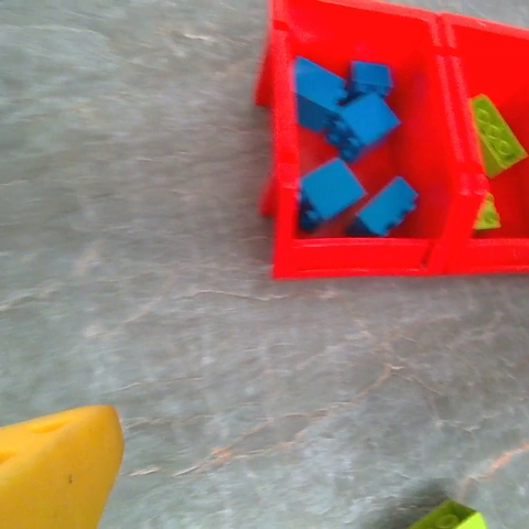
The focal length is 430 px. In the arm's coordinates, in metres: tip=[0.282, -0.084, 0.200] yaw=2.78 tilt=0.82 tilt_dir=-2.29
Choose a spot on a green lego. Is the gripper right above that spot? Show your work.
Green lego: pixel (500, 149)
Going straight down, the gripper lands at: (225, 410)
Gap right in the image: about 0.214 m
Gap up in the image: about 0.205 m
Image right, in the arm's axes = (cos(yaw), sin(yaw)) = (cos(2.78), sin(2.78)) = (-0.935, 0.354)
Image up, in the arm's axes = (-sin(yaw), cos(yaw)) = (-0.354, -0.935)
Move = gap right * image right + gap up * image up = 0.214 * (-0.935, 0.354) + 0.205 * (-0.354, -0.935) = (-0.273, -0.116) m
Target = tip + move = (0.282, -0.084) + (-0.273, -0.116) = (0.009, -0.200) m
Distance to move = sqrt((-0.273)^2 + (-0.116)^2) = 0.297 m
Lined up (within 0.02 m)? 0.297 >= 0.02, so no
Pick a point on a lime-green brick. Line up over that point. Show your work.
Lime-green brick: pixel (447, 511)
Going straight down, the gripper lands at: (225, 410)
Gap right in the image: about 0.146 m
Gap up in the image: about -0.067 m
Image right, in the arm's axes = (cos(yaw), sin(yaw)) = (cos(2.78), sin(2.78)) = (-0.935, 0.354)
Image up, in the arm's axes = (-sin(yaw), cos(yaw)) = (-0.354, -0.935)
Move = gap right * image right + gap up * image up = 0.146 * (-0.935, 0.354) + (-0.067) * (-0.354, -0.935) = (-0.113, 0.114) m
Target = tip + move = (0.282, -0.084) + (-0.113, 0.114) = (0.169, 0.030) m
Distance to move = sqrt((-0.113)^2 + 0.114^2) = 0.161 m
Already lined up (within 0.02 m)? 0.161 >= 0.02, so no
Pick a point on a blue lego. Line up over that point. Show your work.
Blue lego: pixel (388, 208)
Going straight down, the gripper lands at: (225, 410)
Gap right in the image: about 0.099 m
Gap up in the image: about 0.131 m
Image right, in the arm's axes = (cos(yaw), sin(yaw)) = (cos(2.78), sin(2.78)) = (-0.935, 0.354)
Image up, in the arm's axes = (-sin(yaw), cos(yaw)) = (-0.354, -0.935)
Move = gap right * image right + gap up * image up = 0.099 * (-0.935, 0.354) + 0.131 * (-0.354, -0.935) = (-0.139, -0.087) m
Target = tip + move = (0.282, -0.084) + (-0.139, -0.087) = (0.143, -0.171) m
Distance to move = sqrt((-0.139)^2 + (-0.087)^2) = 0.164 m
Already lined up (within 0.02 m)? 0.164 >= 0.02, so no
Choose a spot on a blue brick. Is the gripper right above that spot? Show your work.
Blue brick: pixel (359, 126)
Going straight down, the gripper lands at: (225, 410)
Gap right in the image: about 0.080 m
Gap up in the image: about 0.192 m
Image right, in the arm's axes = (cos(yaw), sin(yaw)) = (cos(2.78), sin(2.78)) = (-0.935, 0.354)
Image up, in the arm's axes = (-sin(yaw), cos(yaw)) = (-0.354, -0.935)
Move = gap right * image right + gap up * image up = 0.080 * (-0.935, 0.354) + 0.192 * (-0.354, -0.935) = (-0.143, -0.151) m
Target = tip + move = (0.282, -0.084) + (-0.143, -0.151) = (0.139, -0.235) m
Distance to move = sqrt((-0.143)^2 + (-0.151)^2) = 0.208 m
Lined up (within 0.02 m)? 0.208 >= 0.02, so no
